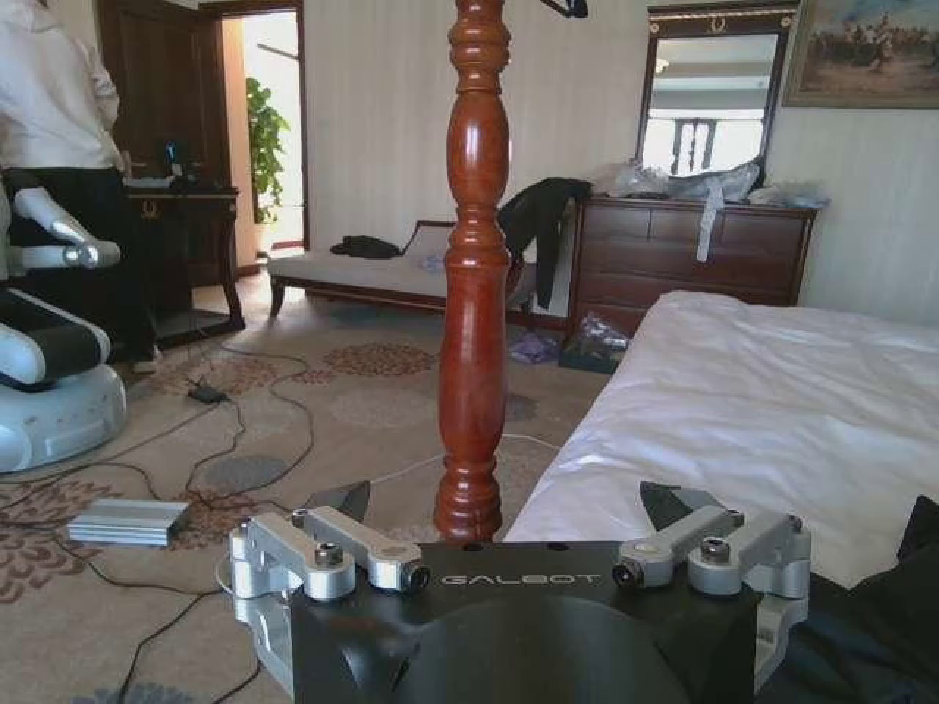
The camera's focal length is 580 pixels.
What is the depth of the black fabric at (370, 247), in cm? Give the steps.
True size ≈ 42.0 cm
Opposite edges: (340, 243), (400, 251)
Apparent size = sqrt((400 - 340)^2 + (251 - 243)^2) = 61 px
Distance from the camera = focal length * true size / apparent size = 580 * 42.0 / 61 = 399.3 cm
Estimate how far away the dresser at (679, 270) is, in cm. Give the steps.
True size ≈ 113.8 cm
Opposite edges: (574, 264), (801, 277)
Apparent size = sqrt((801 - 574)^2 + (277 - 264)^2) = 227 px
Distance from the camera = focal length * true size / apparent size = 580 * 113.8 / 227 = 290.8 cm
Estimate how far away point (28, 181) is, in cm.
196.4
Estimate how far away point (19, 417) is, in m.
1.680
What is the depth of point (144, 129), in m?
3.930
